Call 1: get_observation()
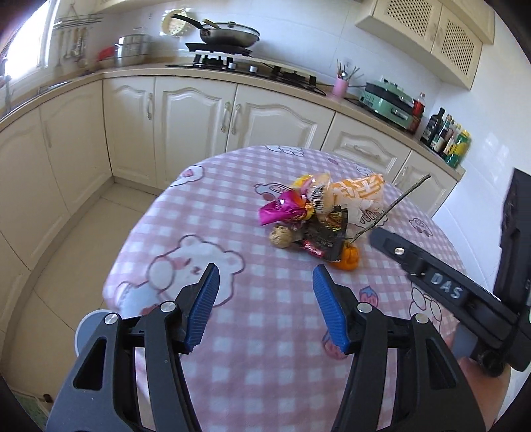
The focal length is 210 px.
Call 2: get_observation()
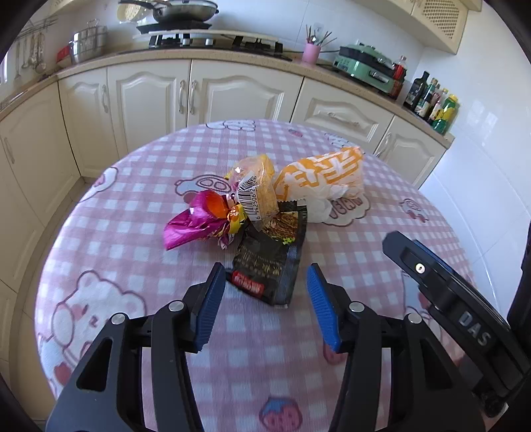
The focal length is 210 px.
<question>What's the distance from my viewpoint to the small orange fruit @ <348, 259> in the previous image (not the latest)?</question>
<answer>8.2 inches</answer>
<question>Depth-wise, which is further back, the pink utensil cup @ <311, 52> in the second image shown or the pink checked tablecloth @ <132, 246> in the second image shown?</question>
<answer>the pink utensil cup</answer>
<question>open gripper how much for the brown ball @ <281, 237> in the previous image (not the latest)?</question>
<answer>0.9 inches</answer>
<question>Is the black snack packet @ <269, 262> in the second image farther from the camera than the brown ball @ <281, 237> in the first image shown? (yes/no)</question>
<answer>no</answer>
